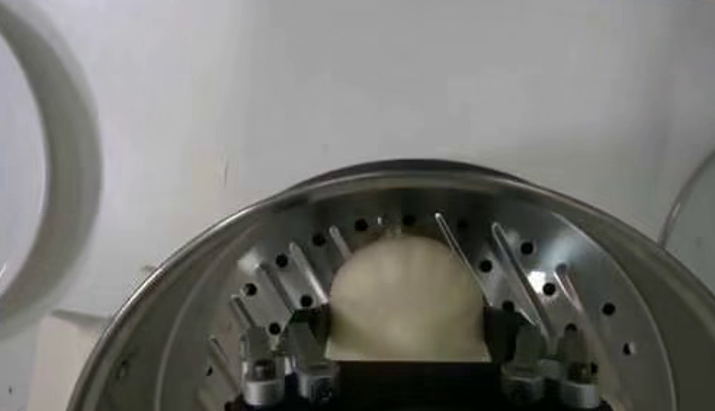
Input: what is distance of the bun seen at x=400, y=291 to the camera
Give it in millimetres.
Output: approx. 228 millimetres
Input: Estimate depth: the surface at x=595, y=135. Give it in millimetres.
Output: approx. 380 millimetres
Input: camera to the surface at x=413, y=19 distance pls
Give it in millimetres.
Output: approx. 382 millimetres
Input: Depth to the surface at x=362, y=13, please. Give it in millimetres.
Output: approx. 384 millimetres
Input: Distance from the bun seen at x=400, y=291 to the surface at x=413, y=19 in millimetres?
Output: approx. 245 millimetres
